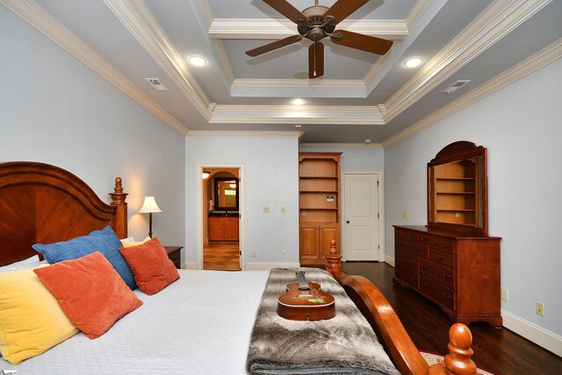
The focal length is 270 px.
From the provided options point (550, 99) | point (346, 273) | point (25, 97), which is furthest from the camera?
point (346, 273)

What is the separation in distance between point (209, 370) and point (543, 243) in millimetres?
2956

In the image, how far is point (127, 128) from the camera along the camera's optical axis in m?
2.94

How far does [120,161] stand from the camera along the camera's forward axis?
282cm

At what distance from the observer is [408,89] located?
3452mm

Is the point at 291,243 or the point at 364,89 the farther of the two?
the point at 291,243

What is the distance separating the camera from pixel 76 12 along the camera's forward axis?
182 centimetres

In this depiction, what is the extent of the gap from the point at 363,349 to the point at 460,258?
7.55 ft

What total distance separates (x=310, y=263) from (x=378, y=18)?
4.32 meters

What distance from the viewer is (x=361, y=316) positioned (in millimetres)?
1404

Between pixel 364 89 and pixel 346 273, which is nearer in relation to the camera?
pixel 364 89

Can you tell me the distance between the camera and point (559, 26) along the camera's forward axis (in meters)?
1.95

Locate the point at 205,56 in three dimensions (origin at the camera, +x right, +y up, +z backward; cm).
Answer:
(-78, 135, -274)

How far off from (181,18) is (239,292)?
219 centimetres

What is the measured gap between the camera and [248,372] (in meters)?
0.99

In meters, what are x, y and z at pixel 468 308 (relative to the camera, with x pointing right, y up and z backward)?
(1.94, -1.26, -2.76)

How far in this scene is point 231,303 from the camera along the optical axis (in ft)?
5.46

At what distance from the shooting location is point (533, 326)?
242cm

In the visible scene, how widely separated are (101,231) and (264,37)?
2.25 meters

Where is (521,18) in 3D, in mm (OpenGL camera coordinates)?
(1720, 1210, -1899)

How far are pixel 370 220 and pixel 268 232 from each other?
2.39 meters

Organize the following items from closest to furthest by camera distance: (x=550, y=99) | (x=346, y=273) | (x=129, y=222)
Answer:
(x=550, y=99)
(x=129, y=222)
(x=346, y=273)

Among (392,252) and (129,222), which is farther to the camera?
(392,252)
